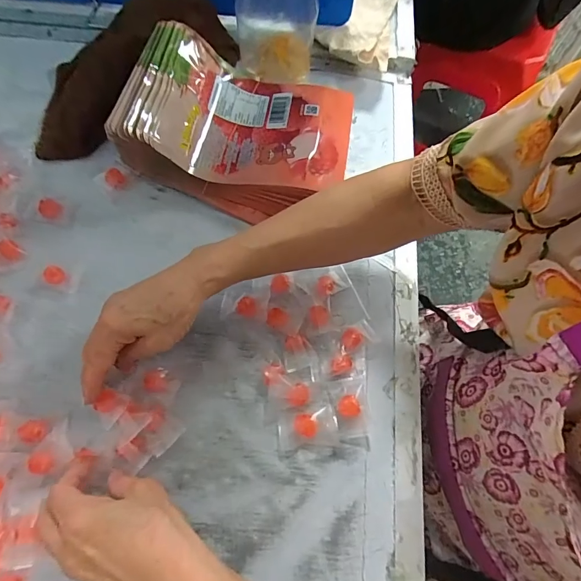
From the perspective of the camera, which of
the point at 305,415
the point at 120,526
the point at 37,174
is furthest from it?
the point at 37,174

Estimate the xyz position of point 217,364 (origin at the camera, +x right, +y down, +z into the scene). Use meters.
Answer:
(-0.072, 0.074, 0.387)

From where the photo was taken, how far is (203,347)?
0.394 meters

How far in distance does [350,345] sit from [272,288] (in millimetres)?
100

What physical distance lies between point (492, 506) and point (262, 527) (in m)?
0.191

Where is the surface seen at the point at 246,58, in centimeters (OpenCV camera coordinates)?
(-6.0, -31.2, 52.4)

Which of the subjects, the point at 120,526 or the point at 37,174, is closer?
the point at 120,526

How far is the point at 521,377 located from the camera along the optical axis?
275 millimetres

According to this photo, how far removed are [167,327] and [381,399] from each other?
0.212m

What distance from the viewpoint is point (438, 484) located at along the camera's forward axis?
37.0cm

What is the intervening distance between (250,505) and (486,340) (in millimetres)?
259

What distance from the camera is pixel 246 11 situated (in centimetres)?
50.0

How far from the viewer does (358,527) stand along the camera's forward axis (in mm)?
333

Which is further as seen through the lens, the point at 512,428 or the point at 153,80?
the point at 153,80

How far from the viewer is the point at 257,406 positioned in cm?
37.3

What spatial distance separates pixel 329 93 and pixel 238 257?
0.919 feet

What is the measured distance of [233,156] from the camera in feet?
1.472

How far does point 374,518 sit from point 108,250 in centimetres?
37.6

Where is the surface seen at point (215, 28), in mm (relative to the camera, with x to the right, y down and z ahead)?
(-103, -361, 538)

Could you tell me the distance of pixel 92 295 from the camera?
0.414 m

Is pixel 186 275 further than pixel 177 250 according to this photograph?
No

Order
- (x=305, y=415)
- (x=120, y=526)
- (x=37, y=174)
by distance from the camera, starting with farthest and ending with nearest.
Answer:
(x=37, y=174), (x=305, y=415), (x=120, y=526)

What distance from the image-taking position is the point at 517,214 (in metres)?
0.254
